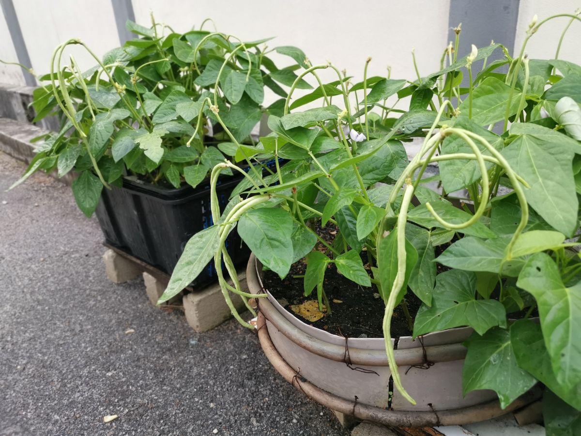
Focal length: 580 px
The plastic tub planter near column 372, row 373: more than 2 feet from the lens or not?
Yes
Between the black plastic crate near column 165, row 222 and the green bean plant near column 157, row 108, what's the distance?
~1.0 feet
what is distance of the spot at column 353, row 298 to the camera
Roughly 4.0 feet from the viewpoint.
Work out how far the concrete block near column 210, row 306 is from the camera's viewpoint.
5.3 feet, roughly.
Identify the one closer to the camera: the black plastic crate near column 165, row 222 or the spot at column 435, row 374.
The spot at column 435, row 374 sits closer.
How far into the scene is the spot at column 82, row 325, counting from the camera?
Roughly 5.6 feet.
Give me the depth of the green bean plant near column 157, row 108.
Approximately 4.7 feet.
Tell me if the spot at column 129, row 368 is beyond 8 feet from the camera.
No
